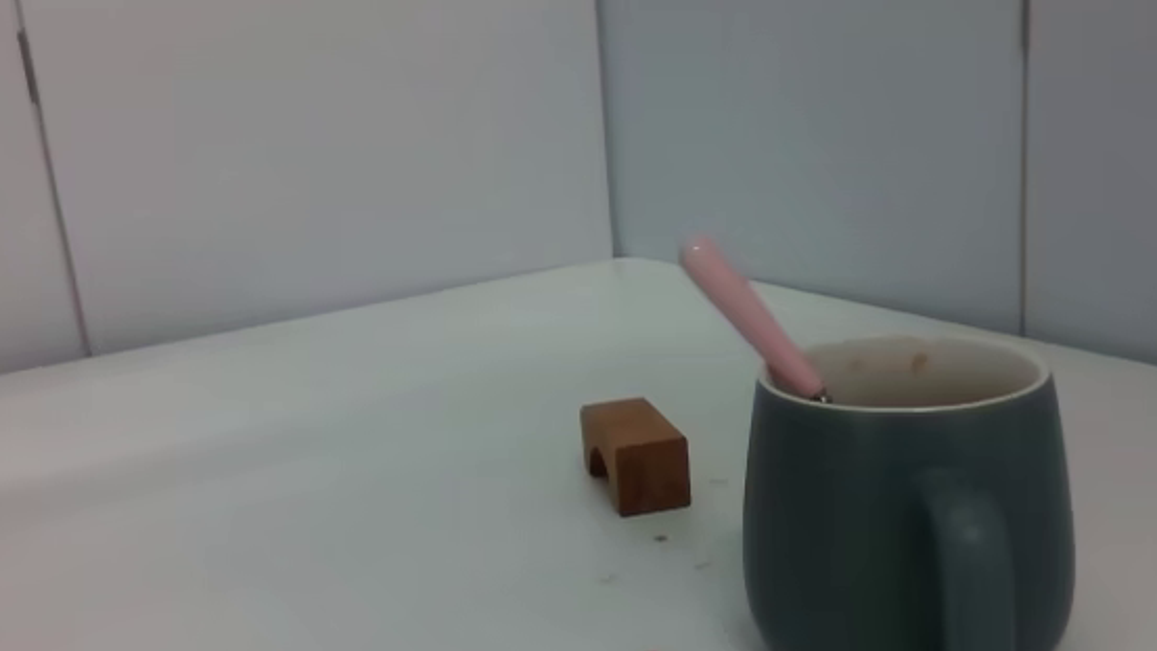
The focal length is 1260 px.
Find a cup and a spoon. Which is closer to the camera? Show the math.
Cup: at (902, 518), depth ≈ 31.4 cm
Spoon: at (745, 315), depth ≈ 36.2 cm
Depths: 31.4 < 36.2
Closer: cup
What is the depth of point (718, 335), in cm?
76.4
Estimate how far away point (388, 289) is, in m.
0.950
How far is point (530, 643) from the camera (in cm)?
40.1
